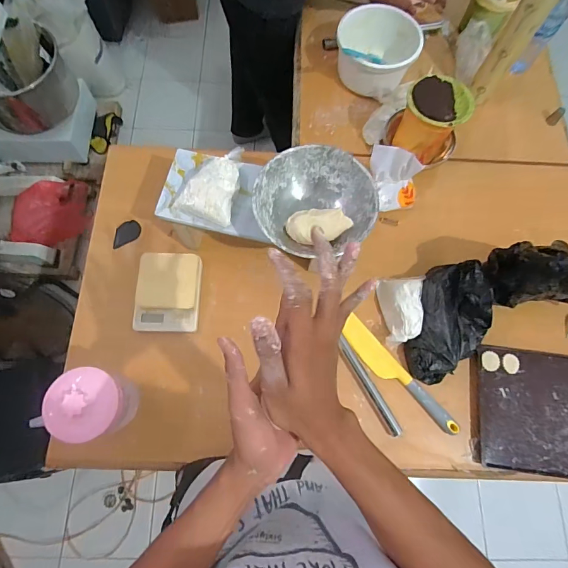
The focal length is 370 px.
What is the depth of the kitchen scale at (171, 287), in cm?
80.2
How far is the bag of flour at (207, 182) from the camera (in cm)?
72.5
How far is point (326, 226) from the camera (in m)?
0.664
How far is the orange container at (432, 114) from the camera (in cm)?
85.8
